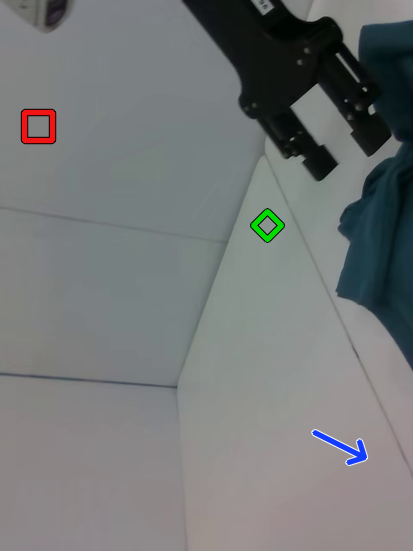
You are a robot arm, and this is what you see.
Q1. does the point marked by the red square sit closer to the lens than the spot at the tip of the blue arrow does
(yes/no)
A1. no

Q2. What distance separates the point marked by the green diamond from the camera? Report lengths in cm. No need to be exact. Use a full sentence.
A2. The image puts the point marked by the green diamond at a depth of 80 cm.

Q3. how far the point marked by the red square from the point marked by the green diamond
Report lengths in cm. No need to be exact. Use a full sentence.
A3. The Euclidean distance from the point marked by the red square to the point marked by the green diamond measures 39 cm.

